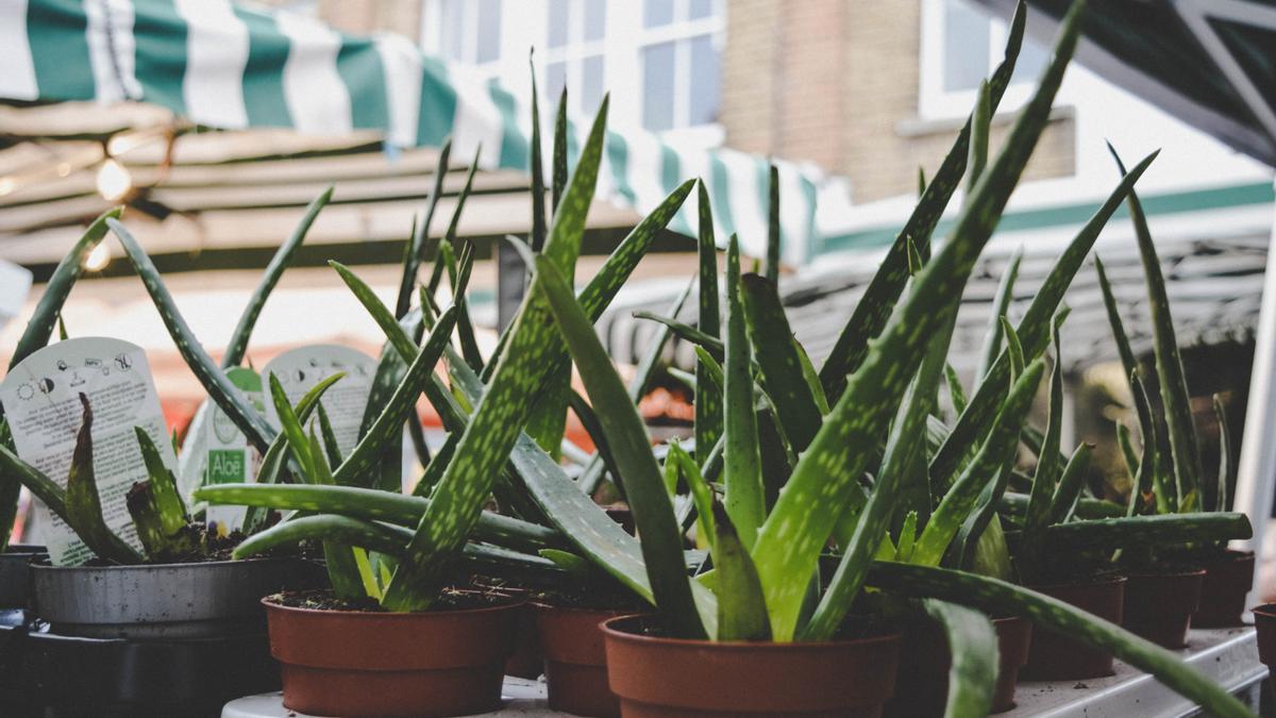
Input: Report the depth value at the terracotta pot at x=391, y=660. Answer in centimeters.
Output: 76.2 centimetres
Input: Report the depth value at the spotted aloe leaf at x=497, y=407. Answer in centimeters.
Output: 70.5 centimetres
Input: Report the depth value at the plant label card at x=221, y=452. Answer in centimeters.
Output: 104.3 centimetres
Input: Report the depth value at the green pointed leaf at x=270, y=281. Answer in centimeters.
Output: 101.6 centimetres
Input: Report the depth value at the dark plastic planter at x=166, y=597. Answer in centimeters.
Output: 83.7 centimetres
Input: Report the depth value at the rim of terracotta pot at x=736, y=644. Answer in centimeters.
Output: 65.5 centimetres
Input: Can you tell how far the point at x=60, y=604 is from the camera in centimeters?
Output: 84.4 centimetres
Input: how far between the green pointed leaf at x=270, y=281 and the terracotta pot at x=391, y=660
Answer in centimeters.
Output: 32.9 centimetres
